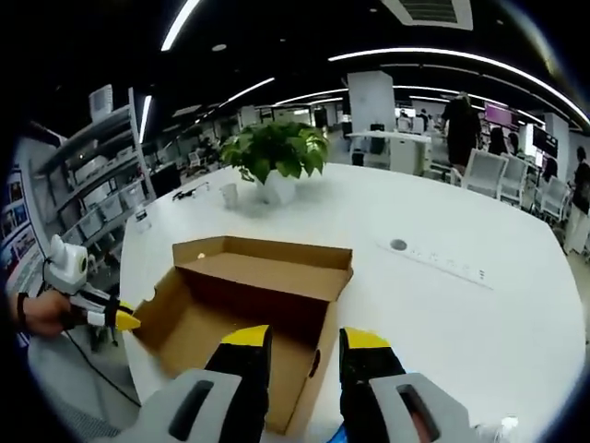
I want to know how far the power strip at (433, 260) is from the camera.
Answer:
0.344 m
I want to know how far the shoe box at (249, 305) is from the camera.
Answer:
0.278 m
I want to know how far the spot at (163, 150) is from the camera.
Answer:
4.336 m
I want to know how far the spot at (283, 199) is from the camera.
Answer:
0.680 m
